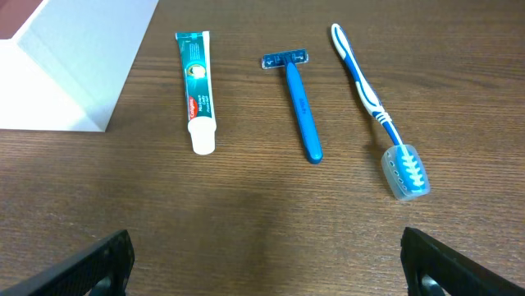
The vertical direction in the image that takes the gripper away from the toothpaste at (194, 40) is down.
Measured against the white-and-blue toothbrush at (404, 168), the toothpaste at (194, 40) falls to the left in the image.
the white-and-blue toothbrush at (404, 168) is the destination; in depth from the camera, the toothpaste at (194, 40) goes closer
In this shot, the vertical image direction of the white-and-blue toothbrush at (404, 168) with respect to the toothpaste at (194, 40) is down.
